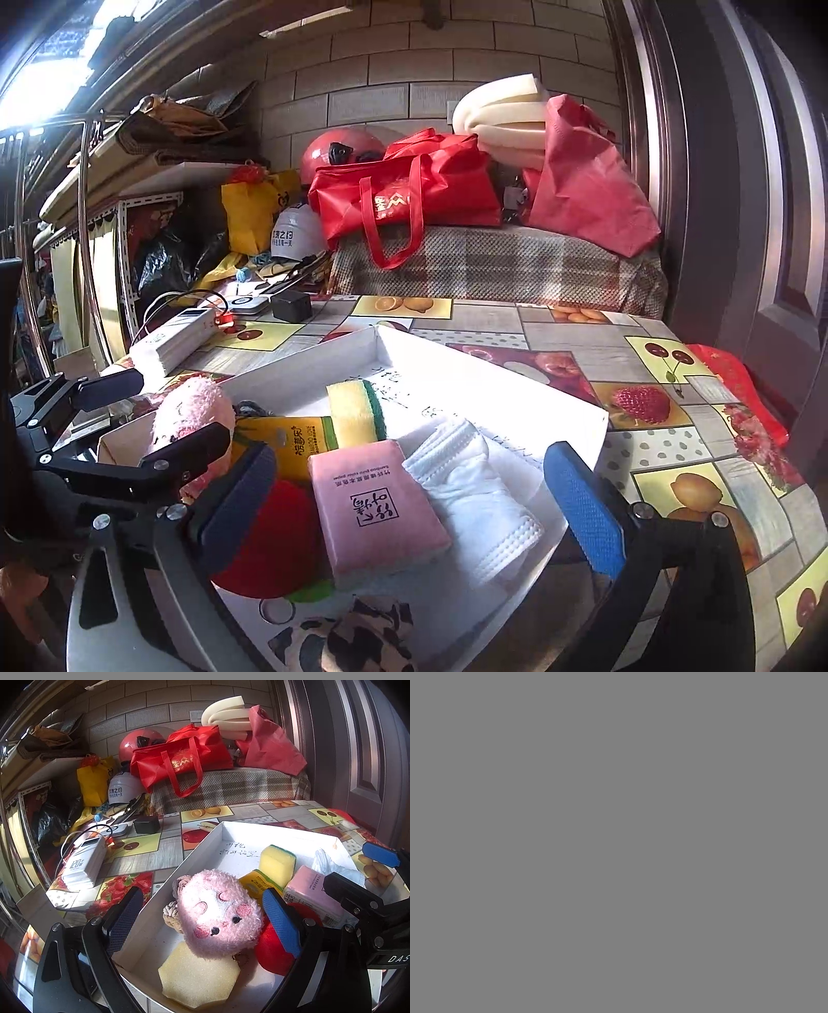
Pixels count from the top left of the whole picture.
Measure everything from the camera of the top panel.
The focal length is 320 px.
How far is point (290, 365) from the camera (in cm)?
27.6
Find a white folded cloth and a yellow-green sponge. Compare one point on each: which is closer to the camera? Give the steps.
White folded cloth: at (477, 497), depth ≈ 13.2 cm
Yellow-green sponge: at (355, 414), depth ≈ 17.7 cm
Comparison: 13.2 < 17.7
Closer to the camera: white folded cloth
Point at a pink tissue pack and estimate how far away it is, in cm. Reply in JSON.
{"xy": [374, 513], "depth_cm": 12.5}
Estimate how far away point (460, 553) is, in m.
0.113
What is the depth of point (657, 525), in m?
0.055
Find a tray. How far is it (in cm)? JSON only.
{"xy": [497, 382], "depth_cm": 24.9}
